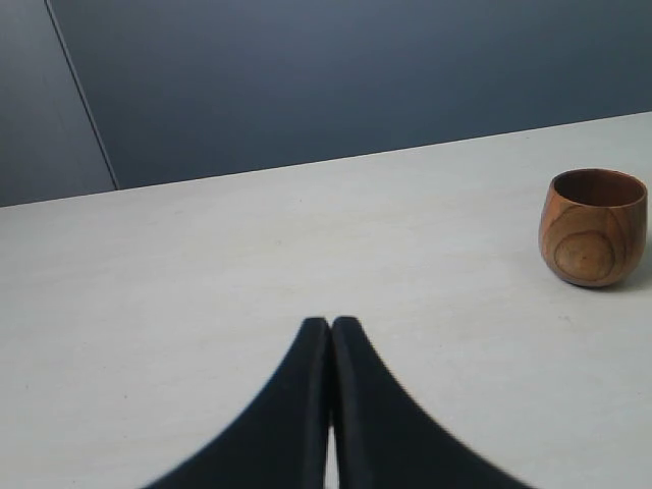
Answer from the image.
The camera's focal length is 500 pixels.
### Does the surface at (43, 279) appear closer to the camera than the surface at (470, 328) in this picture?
No

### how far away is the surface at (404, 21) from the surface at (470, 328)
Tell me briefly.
60.7cm

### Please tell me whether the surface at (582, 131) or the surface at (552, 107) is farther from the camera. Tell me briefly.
Probably the surface at (552, 107).

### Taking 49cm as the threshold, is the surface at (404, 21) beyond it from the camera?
Yes

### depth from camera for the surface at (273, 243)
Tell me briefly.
Around 51.3cm.

